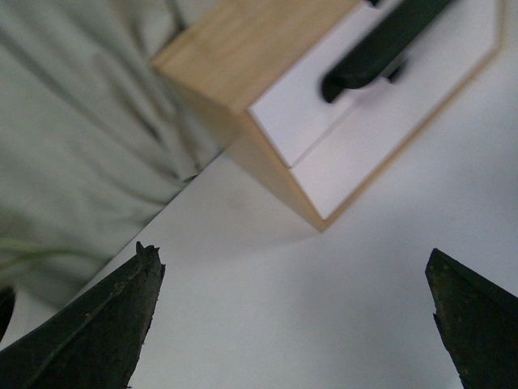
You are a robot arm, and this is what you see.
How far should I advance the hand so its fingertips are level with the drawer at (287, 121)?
21.0 cm
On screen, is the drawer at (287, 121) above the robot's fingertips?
Yes
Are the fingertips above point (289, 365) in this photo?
Yes
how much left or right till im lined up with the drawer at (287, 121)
Right 1.8 cm
